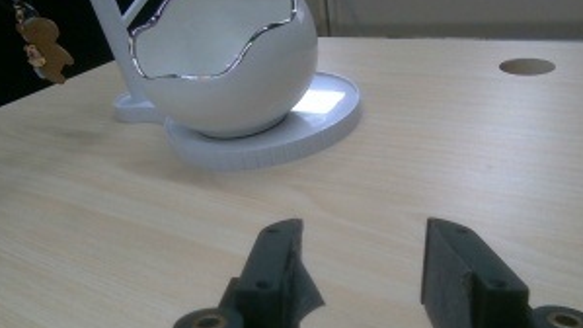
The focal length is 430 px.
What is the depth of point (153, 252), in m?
0.246
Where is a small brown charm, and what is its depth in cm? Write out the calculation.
Pixel: (43, 47)
Endpoints: (23, 48), (58, 31)
Apparent size = √((58 − 23)² + (48 − 31)²) = 39 px
Physical size ≈ 3.3 cm
Depth = focal length × physical size ÷ apparent size = 430 × 3.3 ÷ 39 = 36.4 cm
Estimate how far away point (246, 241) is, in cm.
24.4
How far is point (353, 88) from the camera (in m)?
0.373
